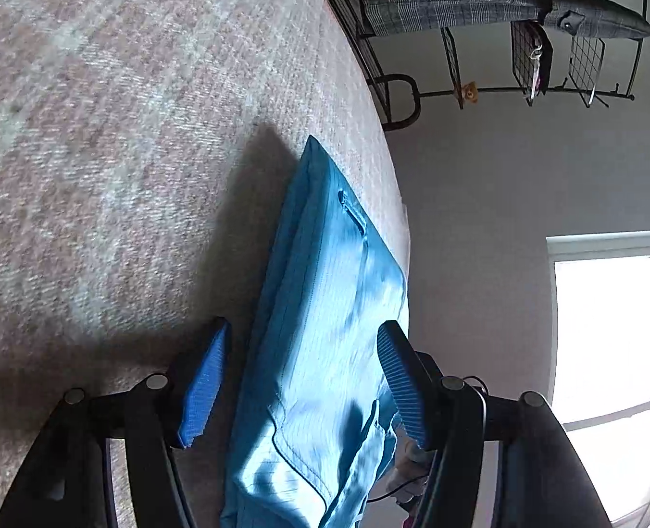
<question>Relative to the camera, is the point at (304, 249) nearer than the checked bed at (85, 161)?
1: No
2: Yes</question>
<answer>1</answer>
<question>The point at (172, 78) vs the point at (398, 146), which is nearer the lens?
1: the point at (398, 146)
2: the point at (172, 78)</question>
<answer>2</answer>
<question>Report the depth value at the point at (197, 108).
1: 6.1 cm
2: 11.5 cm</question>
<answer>2</answer>
